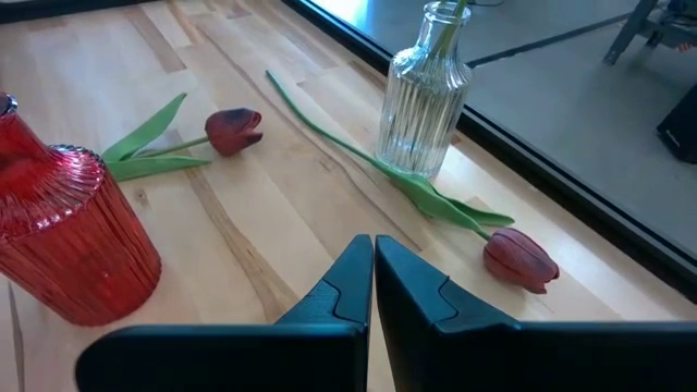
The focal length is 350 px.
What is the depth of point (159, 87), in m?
0.359
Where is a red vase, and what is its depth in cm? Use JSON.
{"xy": [78, 254], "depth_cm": 16.0}
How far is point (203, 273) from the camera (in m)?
0.226
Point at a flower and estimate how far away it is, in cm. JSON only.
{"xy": [231, 124], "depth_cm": 27.9}
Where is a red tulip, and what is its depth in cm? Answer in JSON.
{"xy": [518, 261], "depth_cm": 21.7}
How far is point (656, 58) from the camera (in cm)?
243.8
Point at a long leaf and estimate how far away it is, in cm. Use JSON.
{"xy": [437, 206], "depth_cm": 25.4}
